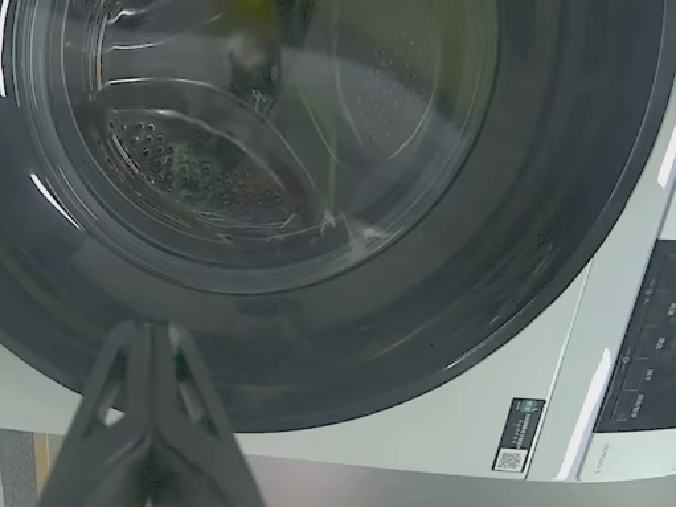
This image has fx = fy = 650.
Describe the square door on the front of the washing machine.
The door is round, not square, with a dark rim.

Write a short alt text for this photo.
Gripper in front of a front-loading washing machine

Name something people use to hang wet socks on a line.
Clothes pegs

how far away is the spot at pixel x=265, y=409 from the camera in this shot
44.2cm

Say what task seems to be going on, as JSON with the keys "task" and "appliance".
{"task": "operating or loading a washing machine with a gripper", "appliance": "front-loading washing machine"}

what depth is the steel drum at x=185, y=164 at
45.1cm

